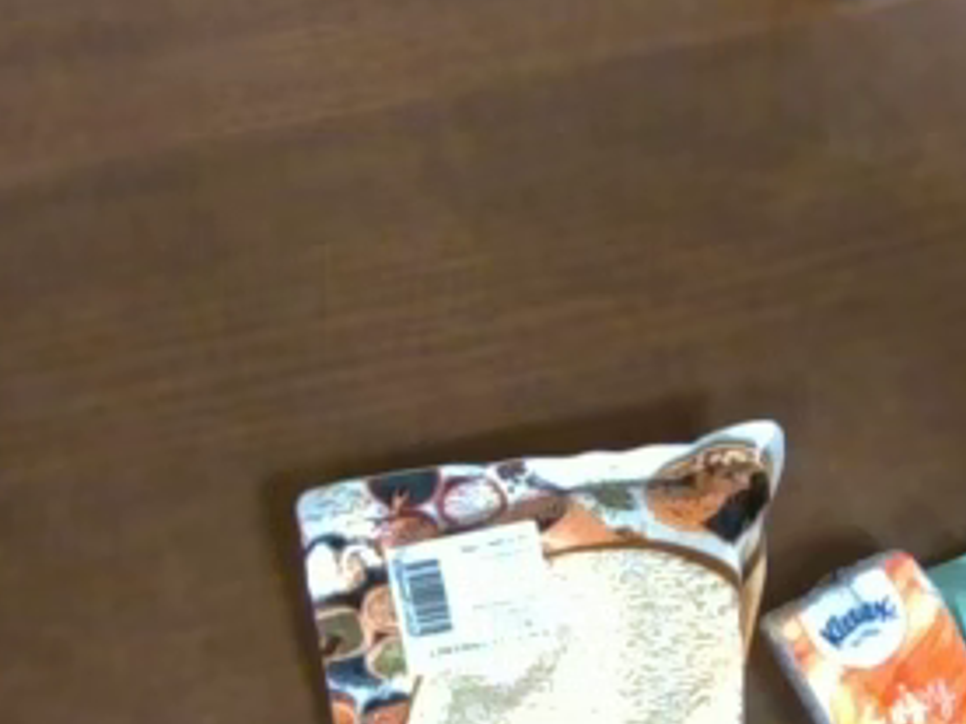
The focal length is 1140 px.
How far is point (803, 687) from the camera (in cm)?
34.9
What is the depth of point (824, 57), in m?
0.414
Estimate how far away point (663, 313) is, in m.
0.391
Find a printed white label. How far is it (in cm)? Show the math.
Location: (470, 582)
Edges: (400, 616), (548, 586)
Size in pixels = √((548 - 400)² + (616 - 586)²) = 151 px
Real size ≈ 4.7 cm
Depth = focal length × real size / size in pixels = 1140 × 4.7 / 151 = 35.5 cm
